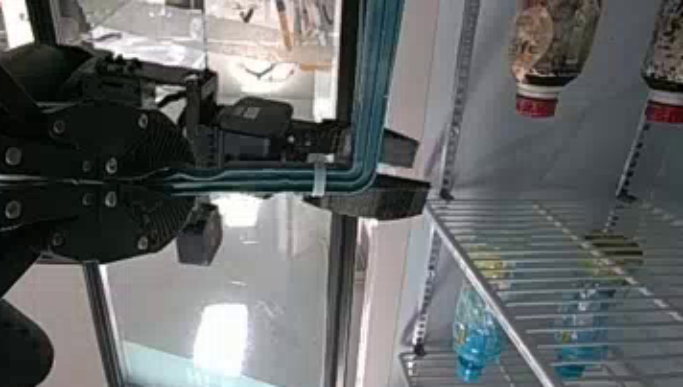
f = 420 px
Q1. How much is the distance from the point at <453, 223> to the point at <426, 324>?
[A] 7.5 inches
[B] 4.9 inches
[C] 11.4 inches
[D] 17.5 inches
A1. [A] 7.5 inches

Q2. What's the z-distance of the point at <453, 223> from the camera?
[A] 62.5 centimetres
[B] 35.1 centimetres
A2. [A] 62.5 centimetres

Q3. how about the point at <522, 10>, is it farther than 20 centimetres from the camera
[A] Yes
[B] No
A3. [A] Yes

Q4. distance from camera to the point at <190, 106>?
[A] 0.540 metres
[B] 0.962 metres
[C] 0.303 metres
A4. [C] 0.303 metres

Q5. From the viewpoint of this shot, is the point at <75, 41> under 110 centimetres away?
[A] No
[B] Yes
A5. [B] Yes

